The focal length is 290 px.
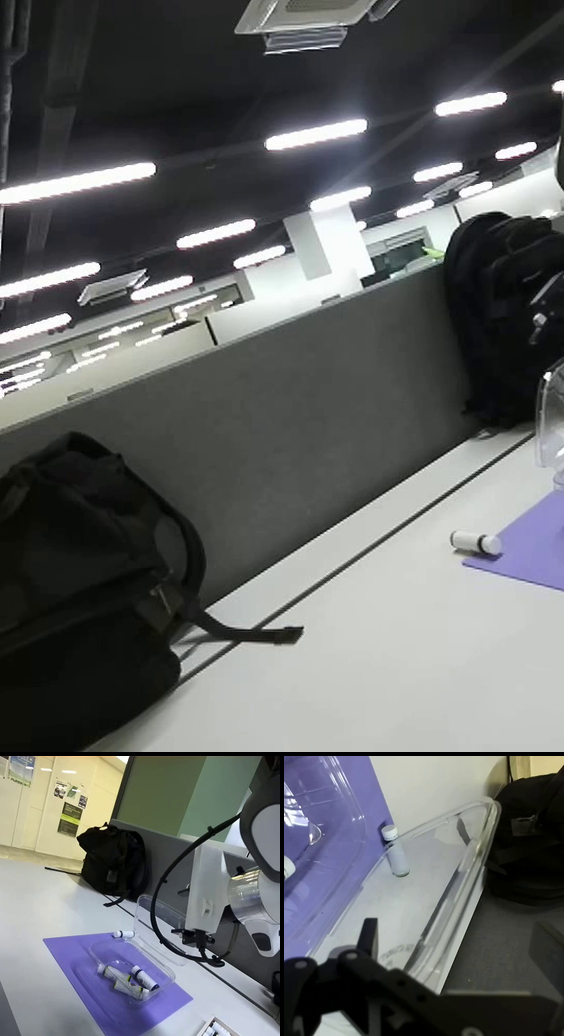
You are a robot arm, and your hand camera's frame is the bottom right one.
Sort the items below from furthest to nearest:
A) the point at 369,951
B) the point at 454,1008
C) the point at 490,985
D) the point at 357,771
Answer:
the point at 490,985, the point at 357,771, the point at 369,951, the point at 454,1008

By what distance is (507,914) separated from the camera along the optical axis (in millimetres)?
773

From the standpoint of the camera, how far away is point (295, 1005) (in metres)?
0.084

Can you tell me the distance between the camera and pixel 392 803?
0.431 metres

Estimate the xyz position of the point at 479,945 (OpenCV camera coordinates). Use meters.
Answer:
(0.139, 0.125, 0.734)

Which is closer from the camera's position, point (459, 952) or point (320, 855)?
point (320, 855)

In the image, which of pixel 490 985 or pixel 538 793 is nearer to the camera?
pixel 490 985

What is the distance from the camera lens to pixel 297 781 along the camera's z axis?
11.23 inches

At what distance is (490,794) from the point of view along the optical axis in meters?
0.839

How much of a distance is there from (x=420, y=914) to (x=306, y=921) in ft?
0.853

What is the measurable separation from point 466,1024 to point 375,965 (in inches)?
1.74

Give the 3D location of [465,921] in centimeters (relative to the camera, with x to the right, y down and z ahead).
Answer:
(10.3, 6.4, 73.8)

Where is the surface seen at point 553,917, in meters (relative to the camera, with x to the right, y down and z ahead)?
(0.320, 0.053, 0.735)

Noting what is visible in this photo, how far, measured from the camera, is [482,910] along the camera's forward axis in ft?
2.632

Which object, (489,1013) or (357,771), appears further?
(357,771)

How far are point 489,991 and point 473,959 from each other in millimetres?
87

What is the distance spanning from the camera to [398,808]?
0.446m

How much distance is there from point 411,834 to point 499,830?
0.382m

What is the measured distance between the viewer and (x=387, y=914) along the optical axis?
44.3cm

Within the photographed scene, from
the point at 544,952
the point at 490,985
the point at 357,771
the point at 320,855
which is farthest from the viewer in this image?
the point at 490,985

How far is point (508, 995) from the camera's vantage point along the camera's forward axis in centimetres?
9.9

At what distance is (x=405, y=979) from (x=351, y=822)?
11.90 inches

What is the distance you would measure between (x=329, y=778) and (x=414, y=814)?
187 mm
